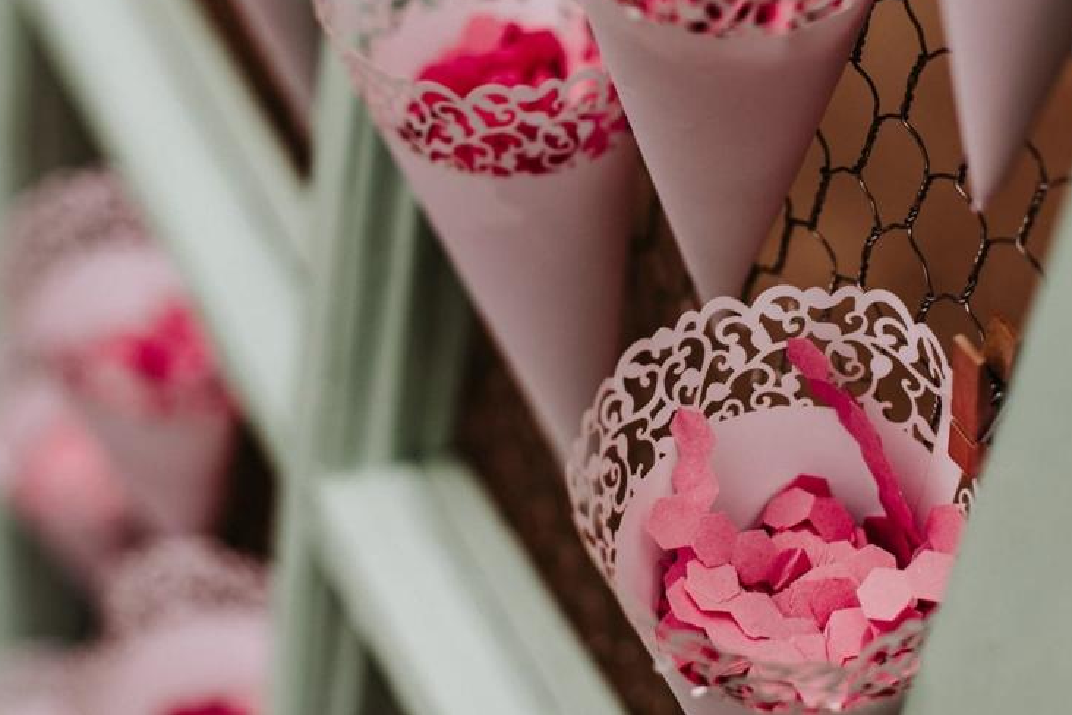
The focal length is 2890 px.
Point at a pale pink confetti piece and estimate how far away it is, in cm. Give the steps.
Pixel: (860, 434)
Edges: (800, 339), (914, 547)
Span in pixels = √((914 - 800)² + (547 - 339)²) = 237 px
Physical span ≈ 5.1 cm
Depth = focal length × physical span / span in pixels = 2890 × 5.1 / 237 = 62.2 cm
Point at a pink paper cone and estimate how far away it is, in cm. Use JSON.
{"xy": [690, 25], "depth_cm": 59.2}
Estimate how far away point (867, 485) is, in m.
0.630
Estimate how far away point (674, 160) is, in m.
0.630
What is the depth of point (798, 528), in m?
0.622
